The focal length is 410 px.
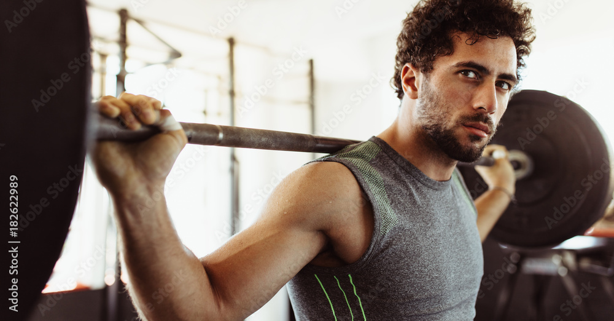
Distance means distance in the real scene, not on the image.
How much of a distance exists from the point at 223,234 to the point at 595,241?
3538 mm

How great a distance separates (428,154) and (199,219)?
362 cm

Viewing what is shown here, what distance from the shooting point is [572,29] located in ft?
14.0

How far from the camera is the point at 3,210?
418mm

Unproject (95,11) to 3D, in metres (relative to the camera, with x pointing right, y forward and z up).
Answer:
(-1.71, 3.31, 1.20)

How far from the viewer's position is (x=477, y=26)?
3.78ft

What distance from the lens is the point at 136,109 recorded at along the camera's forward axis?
0.56 metres

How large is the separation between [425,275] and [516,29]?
784 mm

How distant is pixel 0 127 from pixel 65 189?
10cm

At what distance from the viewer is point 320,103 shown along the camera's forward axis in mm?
6242

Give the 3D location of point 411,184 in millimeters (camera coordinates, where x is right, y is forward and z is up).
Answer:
(284, 1114, -64)

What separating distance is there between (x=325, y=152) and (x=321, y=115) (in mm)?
5206

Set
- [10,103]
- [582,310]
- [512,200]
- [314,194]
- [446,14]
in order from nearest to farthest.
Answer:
1. [10,103]
2. [314,194]
3. [446,14]
4. [512,200]
5. [582,310]

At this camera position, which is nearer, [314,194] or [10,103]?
[10,103]

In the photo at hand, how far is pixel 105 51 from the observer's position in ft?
10.9

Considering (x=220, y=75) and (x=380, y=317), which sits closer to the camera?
(x=380, y=317)

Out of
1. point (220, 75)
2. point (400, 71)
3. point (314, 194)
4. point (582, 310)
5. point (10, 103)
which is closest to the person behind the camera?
point (10, 103)

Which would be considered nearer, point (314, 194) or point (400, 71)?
point (314, 194)

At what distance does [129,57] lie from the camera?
3508mm

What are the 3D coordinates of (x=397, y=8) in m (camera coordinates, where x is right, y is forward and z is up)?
(1.04, 4.69, 1.74)

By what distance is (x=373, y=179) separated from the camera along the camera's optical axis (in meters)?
1.00

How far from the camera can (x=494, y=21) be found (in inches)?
46.6

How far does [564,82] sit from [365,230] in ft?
14.2
